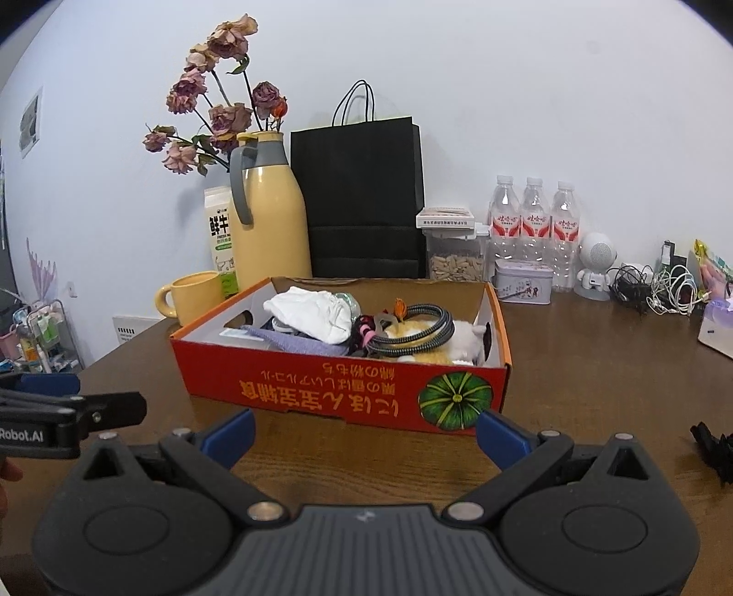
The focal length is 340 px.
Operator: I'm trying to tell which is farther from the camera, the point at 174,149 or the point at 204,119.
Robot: the point at 204,119
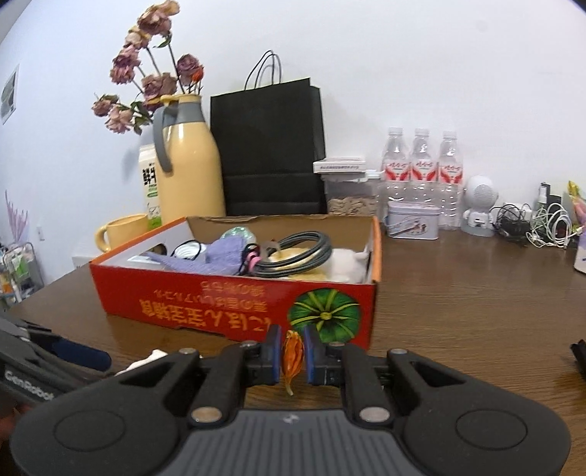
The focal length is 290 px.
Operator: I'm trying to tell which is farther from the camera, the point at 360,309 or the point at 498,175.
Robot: the point at 498,175
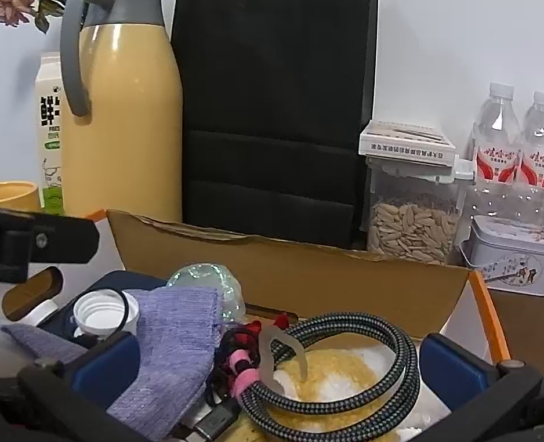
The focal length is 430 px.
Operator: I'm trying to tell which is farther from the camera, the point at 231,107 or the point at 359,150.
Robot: the point at 231,107
